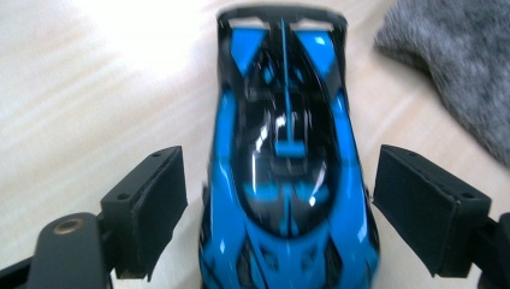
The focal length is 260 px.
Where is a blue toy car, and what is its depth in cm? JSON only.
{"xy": [289, 231], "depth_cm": 9.6}
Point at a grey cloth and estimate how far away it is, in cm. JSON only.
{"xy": [445, 35], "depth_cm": 15.2}
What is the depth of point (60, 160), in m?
0.131
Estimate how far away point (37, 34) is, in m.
0.170
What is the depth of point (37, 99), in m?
0.147
